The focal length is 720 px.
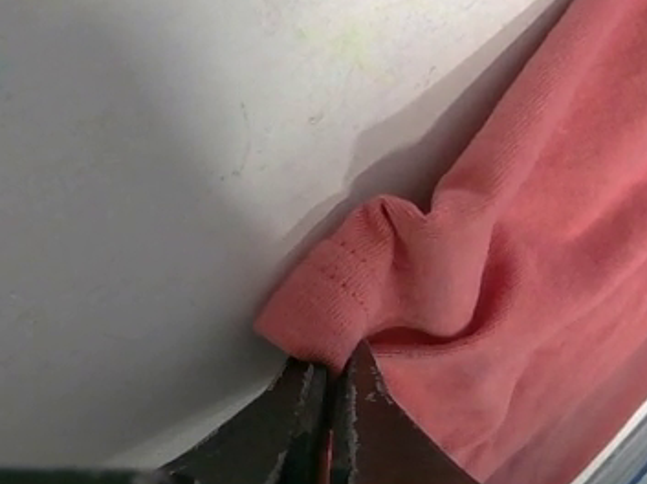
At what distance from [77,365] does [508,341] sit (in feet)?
0.323

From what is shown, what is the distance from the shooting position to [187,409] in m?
0.137

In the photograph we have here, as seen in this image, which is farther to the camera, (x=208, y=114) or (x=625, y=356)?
(x=625, y=356)

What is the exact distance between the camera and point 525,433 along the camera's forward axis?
0.237 m

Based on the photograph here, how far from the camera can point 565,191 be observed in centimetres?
16.9

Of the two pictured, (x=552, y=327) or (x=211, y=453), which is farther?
(x=552, y=327)

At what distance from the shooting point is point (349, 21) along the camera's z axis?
11.4 centimetres

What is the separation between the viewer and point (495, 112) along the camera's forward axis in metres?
0.145

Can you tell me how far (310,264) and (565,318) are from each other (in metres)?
0.085

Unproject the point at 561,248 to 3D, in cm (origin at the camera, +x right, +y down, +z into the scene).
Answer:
(6.0, 0.2, 17.8)

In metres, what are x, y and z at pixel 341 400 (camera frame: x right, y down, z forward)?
(0.003, 0.024, 0.109)

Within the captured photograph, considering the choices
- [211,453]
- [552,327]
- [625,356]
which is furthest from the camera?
[625,356]

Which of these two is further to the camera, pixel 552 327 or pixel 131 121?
pixel 552 327

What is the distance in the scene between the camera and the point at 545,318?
0.176 m

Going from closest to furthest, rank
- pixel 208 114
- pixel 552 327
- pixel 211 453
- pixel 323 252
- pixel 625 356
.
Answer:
pixel 211 453, pixel 208 114, pixel 323 252, pixel 552 327, pixel 625 356

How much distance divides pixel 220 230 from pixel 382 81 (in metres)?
0.038

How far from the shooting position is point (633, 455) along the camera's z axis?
0.413 m

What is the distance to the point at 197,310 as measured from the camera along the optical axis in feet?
0.410

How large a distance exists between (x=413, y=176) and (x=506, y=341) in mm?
50

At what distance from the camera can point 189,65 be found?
100mm

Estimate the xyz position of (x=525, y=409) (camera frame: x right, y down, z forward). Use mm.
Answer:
(65, 54, 225)

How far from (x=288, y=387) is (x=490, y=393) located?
0.268ft

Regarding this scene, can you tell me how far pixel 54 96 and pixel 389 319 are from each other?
79mm
